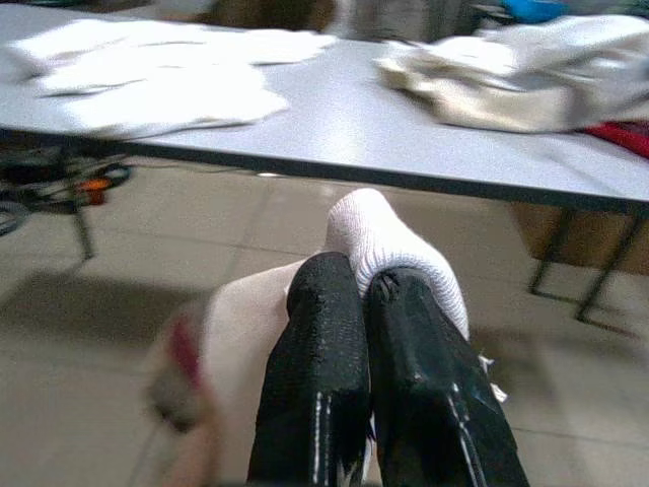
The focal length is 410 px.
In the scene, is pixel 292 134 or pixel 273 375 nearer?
pixel 273 375

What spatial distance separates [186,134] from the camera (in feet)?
1.347

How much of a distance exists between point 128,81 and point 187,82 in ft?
0.245

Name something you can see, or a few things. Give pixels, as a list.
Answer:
- white garment (390, 238)

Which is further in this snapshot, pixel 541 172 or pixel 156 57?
pixel 156 57

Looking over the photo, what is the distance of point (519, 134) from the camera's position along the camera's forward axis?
47.3cm

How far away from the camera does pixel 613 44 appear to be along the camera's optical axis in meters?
0.432

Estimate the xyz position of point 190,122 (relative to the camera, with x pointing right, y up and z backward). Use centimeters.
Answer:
(-14.1, 12.9, -42.0)

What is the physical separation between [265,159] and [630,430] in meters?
1.085

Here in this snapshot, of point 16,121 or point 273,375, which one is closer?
point 273,375

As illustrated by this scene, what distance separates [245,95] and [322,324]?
1.556 feet

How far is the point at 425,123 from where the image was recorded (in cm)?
48.6

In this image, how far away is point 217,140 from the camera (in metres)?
0.405

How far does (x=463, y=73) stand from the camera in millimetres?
529

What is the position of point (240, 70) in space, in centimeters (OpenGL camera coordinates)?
(-12.4, 25.4, -58.4)

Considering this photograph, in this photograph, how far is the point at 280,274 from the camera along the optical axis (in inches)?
5.31

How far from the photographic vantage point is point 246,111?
1.488 ft

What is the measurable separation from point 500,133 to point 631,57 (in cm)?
15.0
